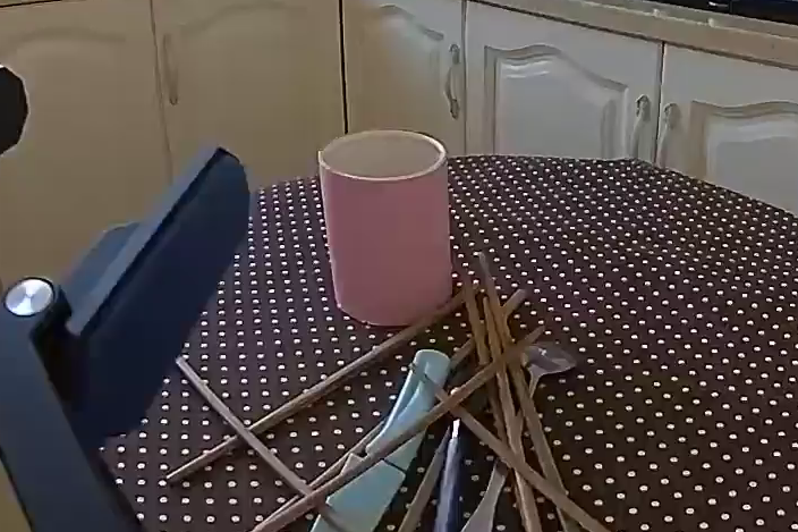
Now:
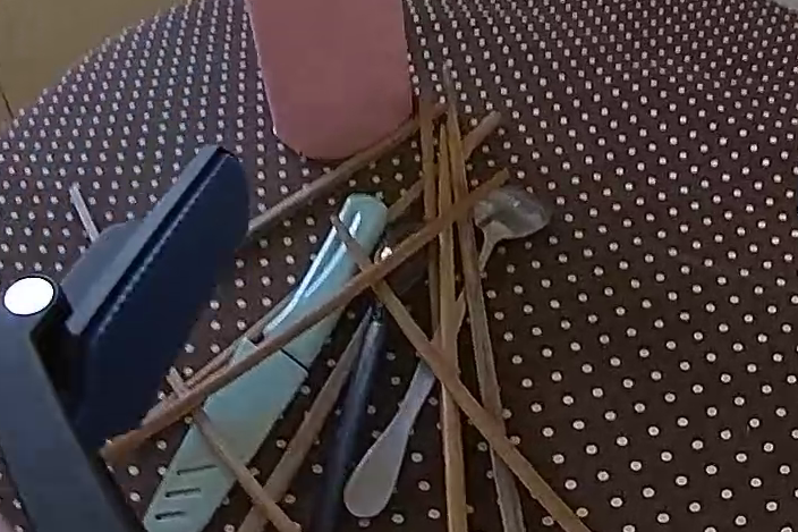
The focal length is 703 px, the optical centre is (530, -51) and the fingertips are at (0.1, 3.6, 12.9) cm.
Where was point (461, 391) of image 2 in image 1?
[533, 475]
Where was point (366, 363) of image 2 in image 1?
[451, 467]
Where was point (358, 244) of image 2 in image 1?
[434, 383]
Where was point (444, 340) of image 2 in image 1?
[513, 444]
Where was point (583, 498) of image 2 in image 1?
out of view
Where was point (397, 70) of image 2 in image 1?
[443, 258]
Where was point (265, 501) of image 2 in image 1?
out of view
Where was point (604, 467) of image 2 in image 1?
[646, 521]
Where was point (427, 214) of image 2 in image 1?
[483, 361]
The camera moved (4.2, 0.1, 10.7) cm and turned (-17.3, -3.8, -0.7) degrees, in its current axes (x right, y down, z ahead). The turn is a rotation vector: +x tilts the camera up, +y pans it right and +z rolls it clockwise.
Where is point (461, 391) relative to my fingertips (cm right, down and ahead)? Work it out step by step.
Same point in image 1: (533, 475)
Lens distortion: too large to triangulate
Depth ≈ 20.8 cm
Right of the camera ≈ -2.4 cm
Down from the camera ≈ 15.3 cm
Offset = (right, down, depth) - fingertips = (-2.4, 15.3, 20.8) - (0.1, 3.6, 12.9) = (-2.5, 11.7, 7.9) cm
Would closing now pinch that exact spot? no
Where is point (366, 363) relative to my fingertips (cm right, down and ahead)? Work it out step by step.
Same point in image 1: (451, 467)
Lens distortion: too large to triangulate
Depth ≈ 22.6 cm
Right of the camera ≈ -6.2 cm
Down from the camera ≈ 15.6 cm
Offset = (right, down, depth) - fingertips = (-6.2, 15.6, 22.6) - (0.1, 3.6, 12.9) = (-6.3, 12.0, 9.7) cm
Would closing now pinch that exact spot? no
